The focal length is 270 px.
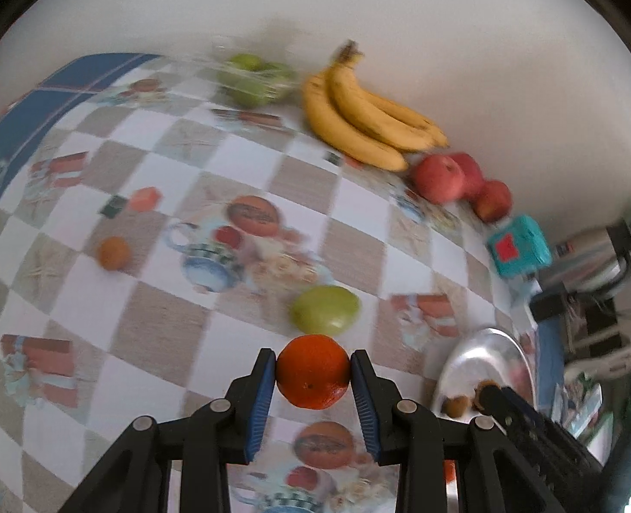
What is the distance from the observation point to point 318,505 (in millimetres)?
136

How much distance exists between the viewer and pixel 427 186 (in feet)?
1.063

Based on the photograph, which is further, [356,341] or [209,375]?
[356,341]

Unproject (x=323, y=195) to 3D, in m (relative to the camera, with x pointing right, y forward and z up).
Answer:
(0.008, 0.270, 0.063)

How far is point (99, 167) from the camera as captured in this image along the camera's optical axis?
0.193 m

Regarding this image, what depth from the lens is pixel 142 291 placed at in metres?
0.169

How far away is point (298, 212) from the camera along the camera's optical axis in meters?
0.250

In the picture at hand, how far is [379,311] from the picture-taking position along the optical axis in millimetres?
235

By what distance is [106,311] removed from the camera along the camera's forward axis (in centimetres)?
15.0

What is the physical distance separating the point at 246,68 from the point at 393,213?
0.300 meters

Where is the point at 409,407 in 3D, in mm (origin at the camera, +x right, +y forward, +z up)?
(30, 68, -45)

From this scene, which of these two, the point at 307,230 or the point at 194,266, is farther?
the point at 307,230

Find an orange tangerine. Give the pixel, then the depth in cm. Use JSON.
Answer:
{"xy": [313, 377], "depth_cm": 10.3}

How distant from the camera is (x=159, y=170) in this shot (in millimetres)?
217

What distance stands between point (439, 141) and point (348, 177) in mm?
168

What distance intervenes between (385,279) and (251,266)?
0.129 metres

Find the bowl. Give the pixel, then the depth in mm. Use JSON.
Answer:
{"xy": [481, 359], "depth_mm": 259}

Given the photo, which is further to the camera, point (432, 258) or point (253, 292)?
point (432, 258)

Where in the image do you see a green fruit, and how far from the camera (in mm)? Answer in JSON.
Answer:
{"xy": [324, 308], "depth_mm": 181}

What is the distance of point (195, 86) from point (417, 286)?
1.307ft
